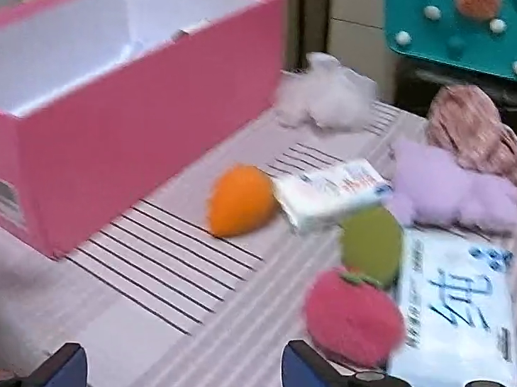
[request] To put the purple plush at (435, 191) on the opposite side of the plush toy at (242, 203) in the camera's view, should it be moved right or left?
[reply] left
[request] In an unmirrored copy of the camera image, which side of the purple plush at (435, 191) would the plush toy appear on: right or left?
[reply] left
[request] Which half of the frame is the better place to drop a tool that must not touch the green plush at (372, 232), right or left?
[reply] left
